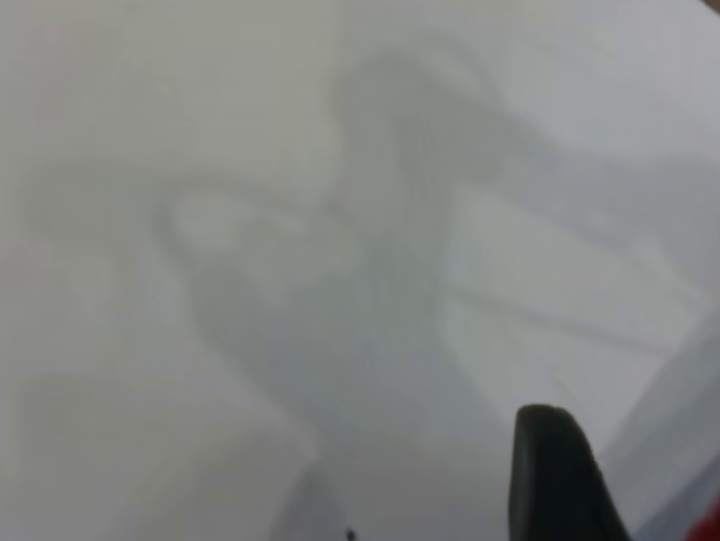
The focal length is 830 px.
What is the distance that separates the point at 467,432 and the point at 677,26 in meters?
0.398

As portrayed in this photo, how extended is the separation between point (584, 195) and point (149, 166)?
24.0 cm

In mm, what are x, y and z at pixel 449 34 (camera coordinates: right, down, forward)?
(50, -133, 471)

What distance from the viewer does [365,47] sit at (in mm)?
432

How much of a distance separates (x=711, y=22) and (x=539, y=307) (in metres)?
0.360

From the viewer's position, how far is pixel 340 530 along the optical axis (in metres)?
0.303

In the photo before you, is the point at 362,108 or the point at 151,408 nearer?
the point at 151,408

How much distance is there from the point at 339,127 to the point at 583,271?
146mm

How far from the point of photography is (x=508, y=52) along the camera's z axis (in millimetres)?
488

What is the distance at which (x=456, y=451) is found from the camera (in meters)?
0.341

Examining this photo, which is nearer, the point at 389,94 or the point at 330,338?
the point at 330,338

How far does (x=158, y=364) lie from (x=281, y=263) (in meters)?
0.070

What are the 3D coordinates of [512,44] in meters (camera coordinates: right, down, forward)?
(0.090, -0.133, 0.494)

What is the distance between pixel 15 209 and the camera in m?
0.300

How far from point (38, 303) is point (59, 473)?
0.194 feet

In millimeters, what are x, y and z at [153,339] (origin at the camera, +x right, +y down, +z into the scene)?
(-75, 25, 303)

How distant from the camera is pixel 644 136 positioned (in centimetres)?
51.1

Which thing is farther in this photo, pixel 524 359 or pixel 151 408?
pixel 524 359

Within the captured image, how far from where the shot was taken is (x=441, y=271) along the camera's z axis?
0.384 metres

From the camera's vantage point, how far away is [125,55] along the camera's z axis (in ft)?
1.174

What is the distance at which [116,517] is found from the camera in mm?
270
